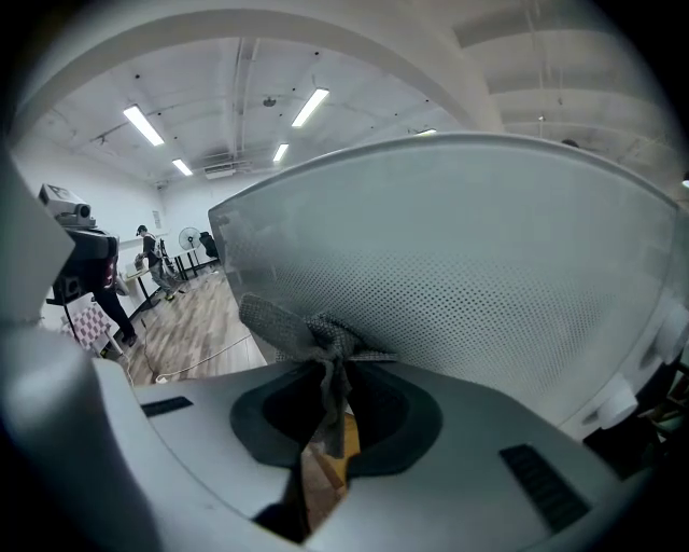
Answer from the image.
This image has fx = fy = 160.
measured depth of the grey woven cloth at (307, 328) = 4 inches
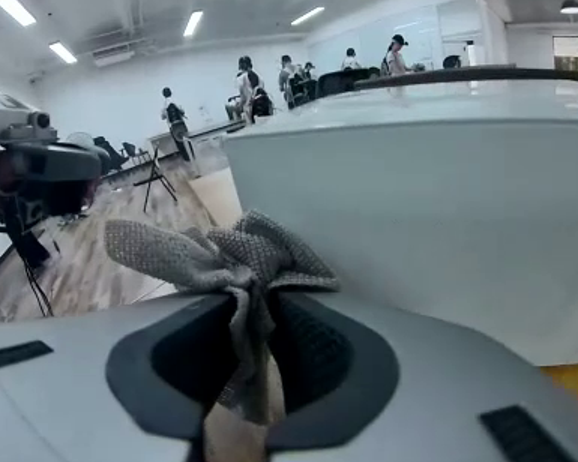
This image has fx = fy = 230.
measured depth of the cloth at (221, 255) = 4 inches
